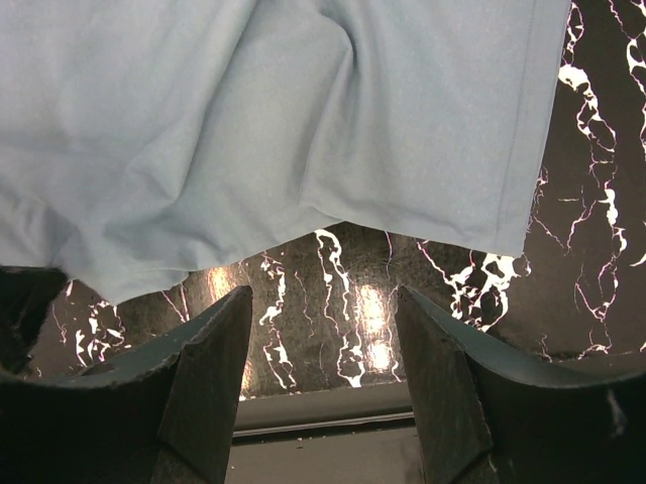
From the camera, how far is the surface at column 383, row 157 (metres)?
0.314

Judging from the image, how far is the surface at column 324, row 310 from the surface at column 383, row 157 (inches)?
5.3

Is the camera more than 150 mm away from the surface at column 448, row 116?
yep

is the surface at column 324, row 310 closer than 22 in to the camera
yep

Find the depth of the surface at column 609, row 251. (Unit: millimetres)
320

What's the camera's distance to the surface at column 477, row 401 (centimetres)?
7.2

